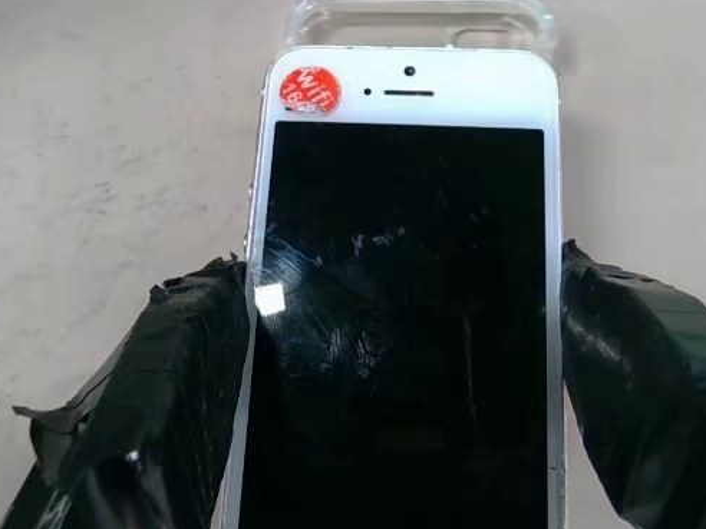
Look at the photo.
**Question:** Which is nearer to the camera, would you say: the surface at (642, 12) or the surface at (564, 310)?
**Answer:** The surface at (564, 310) is nearer the lens.

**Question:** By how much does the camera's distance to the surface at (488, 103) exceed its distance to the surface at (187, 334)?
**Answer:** I'd say 1.3 in.

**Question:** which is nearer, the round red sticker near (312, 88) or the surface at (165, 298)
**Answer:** The surface at (165, 298) is in front.

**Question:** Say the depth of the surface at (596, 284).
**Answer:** That's 3.4 in.

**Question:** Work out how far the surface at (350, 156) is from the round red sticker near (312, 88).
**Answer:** Approximately 0.6 in.

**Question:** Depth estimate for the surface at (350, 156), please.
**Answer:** That's 4.0 in.

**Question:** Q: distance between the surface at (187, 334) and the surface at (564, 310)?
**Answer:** Close to 2.4 in.

